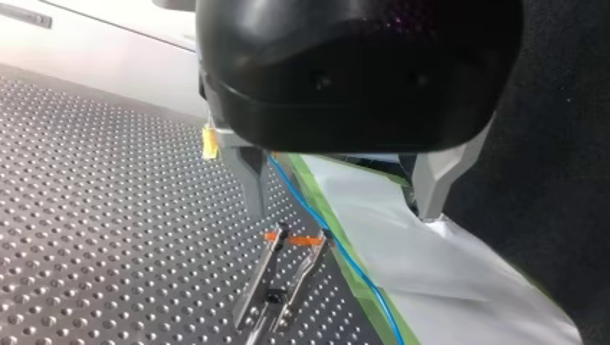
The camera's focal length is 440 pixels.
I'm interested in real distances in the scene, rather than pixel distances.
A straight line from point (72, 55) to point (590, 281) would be 1178 millimetres long.
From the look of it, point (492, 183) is 821 millimetres from the camera.
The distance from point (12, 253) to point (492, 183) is 749 millimetres.
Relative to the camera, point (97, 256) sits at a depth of 387 millimetres.
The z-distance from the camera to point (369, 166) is 1024 millimetres.
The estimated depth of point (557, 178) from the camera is 742 millimetres.
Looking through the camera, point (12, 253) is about 351 millimetres away.
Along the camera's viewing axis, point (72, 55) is 1065 millimetres out.
